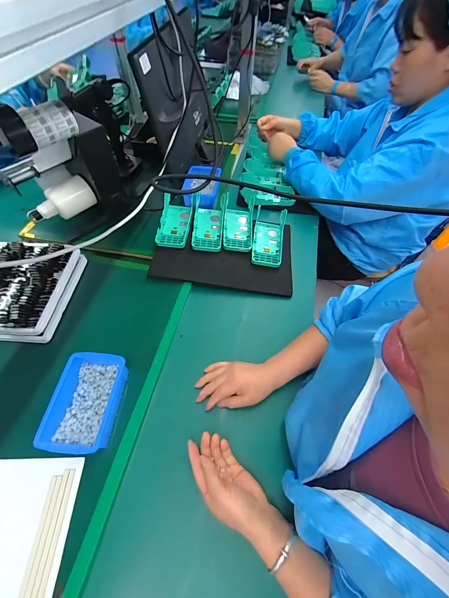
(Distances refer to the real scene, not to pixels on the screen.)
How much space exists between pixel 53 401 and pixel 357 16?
2.348 metres

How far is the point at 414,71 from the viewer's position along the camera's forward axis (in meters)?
0.650

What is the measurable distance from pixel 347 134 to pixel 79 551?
4.244 ft

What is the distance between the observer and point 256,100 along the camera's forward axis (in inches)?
45.25

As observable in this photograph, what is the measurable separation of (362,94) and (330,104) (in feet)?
0.523

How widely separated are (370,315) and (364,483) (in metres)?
0.171

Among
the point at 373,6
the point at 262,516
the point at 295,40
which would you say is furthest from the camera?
the point at 295,40

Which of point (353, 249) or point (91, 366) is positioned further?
point (353, 249)

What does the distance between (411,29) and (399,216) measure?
0.425 m

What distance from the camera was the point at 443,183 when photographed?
2.194ft

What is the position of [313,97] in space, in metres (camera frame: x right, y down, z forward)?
(0.469, -1.062, 1.328)

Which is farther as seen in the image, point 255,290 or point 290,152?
point 290,152

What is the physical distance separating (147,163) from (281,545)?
38.51 inches

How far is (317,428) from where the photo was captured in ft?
1.095

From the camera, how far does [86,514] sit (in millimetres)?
378

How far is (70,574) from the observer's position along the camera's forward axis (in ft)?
1.101

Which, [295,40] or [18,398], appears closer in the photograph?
[18,398]

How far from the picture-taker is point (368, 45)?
119.0 centimetres

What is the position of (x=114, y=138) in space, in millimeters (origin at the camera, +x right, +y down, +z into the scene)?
(-326, -480, 751)

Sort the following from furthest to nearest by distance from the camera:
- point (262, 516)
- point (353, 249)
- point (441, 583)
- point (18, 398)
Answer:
point (353, 249) → point (18, 398) → point (262, 516) → point (441, 583)

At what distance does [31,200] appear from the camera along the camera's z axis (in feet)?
2.505

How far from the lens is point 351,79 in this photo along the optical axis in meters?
1.274

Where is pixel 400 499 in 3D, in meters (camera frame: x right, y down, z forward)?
(0.136, 0.156, 0.195)
